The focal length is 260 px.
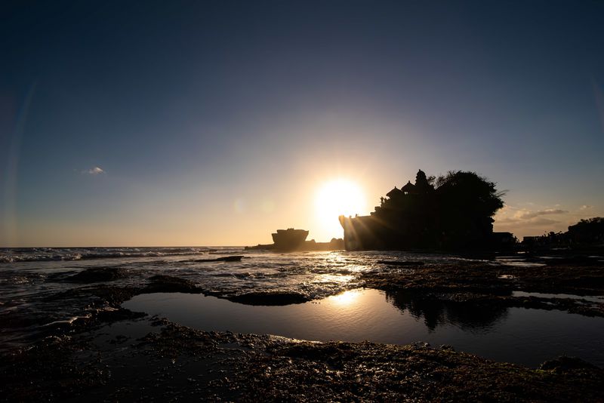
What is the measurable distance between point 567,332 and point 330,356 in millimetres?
5360

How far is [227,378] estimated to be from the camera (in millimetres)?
3873

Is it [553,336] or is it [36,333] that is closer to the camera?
[553,336]

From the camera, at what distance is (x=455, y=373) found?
3654mm

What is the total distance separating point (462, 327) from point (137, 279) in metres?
17.3

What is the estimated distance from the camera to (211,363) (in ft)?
14.5

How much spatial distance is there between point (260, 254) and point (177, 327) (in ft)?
164

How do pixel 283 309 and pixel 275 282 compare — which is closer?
pixel 283 309

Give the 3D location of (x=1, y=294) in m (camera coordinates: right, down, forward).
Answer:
(-13.55, 4.21, 11.55)

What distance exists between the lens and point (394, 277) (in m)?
14.1

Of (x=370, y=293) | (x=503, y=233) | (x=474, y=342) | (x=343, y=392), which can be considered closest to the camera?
(x=343, y=392)

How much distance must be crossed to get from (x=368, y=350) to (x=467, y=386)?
1740 mm

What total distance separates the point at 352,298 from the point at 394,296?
5.46 feet

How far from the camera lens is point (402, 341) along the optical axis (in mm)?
5281

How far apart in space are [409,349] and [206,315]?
5.88 metres

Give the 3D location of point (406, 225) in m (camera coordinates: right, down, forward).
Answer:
(23.73, 5.40, 58.06)

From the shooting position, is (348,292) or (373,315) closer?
(373,315)

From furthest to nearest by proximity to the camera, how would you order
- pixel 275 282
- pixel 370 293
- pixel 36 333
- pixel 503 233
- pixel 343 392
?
pixel 503 233 → pixel 275 282 → pixel 370 293 → pixel 36 333 → pixel 343 392

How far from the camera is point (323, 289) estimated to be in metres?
11.6

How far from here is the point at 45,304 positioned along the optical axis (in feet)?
31.1

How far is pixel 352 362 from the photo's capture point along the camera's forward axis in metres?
4.26

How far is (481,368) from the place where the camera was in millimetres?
3771

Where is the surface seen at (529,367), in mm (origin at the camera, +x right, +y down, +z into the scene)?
(3555, 2600, 3996)
